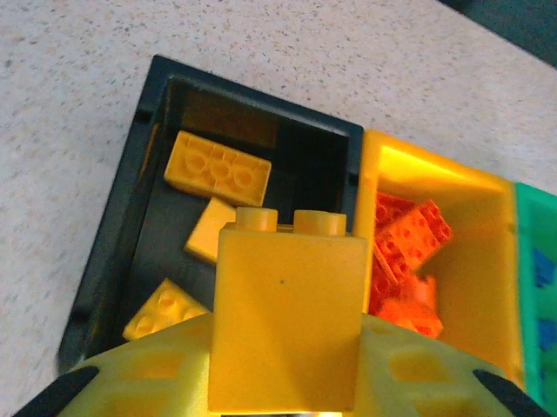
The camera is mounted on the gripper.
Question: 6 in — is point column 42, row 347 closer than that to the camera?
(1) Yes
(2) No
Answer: (2) No

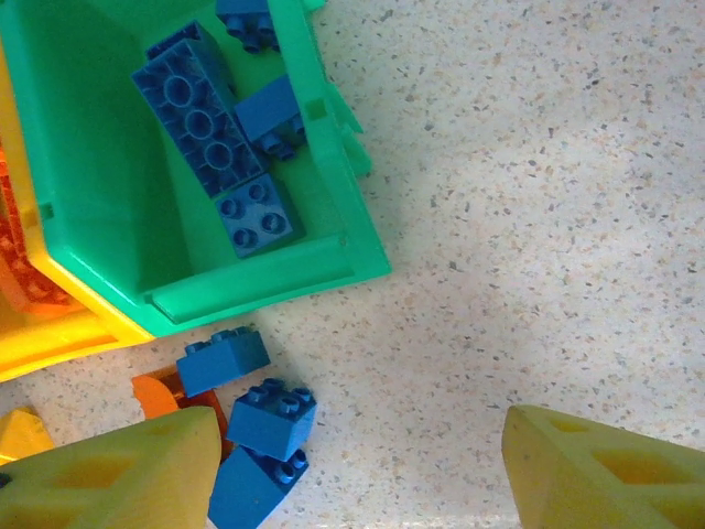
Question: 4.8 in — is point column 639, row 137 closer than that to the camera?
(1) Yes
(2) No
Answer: (2) No

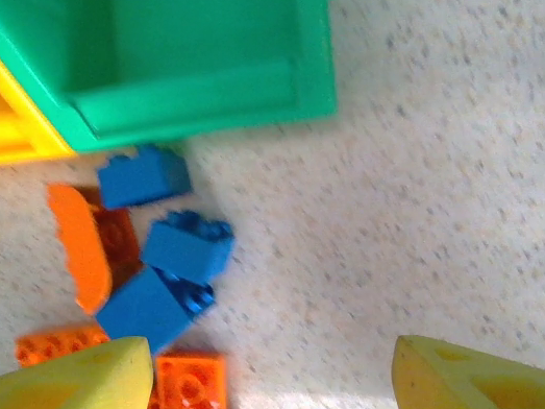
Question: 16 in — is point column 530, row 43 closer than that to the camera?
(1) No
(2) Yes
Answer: (2) Yes

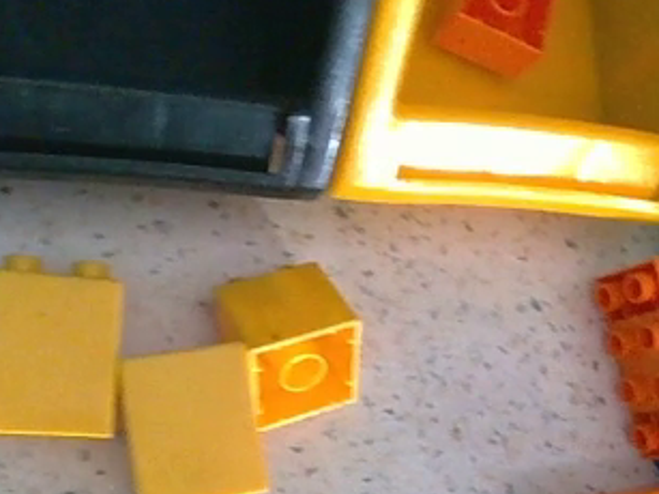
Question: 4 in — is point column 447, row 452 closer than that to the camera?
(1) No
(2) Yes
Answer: (1) No

